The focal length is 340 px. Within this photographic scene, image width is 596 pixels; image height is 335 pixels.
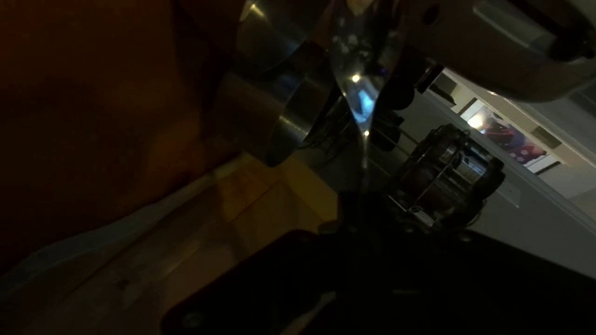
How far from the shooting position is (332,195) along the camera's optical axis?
1.264 ft

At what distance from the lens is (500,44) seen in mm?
249

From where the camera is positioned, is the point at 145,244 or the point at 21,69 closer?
the point at 21,69

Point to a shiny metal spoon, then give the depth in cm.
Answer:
(365,61), 14.0 cm

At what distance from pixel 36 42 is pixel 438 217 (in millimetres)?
447

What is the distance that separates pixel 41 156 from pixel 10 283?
91mm

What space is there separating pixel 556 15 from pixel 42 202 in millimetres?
324

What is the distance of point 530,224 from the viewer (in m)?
0.714

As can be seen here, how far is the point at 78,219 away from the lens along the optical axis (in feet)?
0.655

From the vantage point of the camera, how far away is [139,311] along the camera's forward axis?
0.252 meters

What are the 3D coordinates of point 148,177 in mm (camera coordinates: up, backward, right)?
(-5, -230, -103)

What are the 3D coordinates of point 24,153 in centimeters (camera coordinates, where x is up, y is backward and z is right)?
(0.6, -13.2, -10.6)

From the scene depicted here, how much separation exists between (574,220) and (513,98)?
2.342 feet

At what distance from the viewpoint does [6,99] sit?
110mm

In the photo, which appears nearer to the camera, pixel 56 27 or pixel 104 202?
pixel 56 27

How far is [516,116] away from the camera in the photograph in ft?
5.628

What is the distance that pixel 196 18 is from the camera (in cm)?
12.8

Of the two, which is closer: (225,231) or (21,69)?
(21,69)
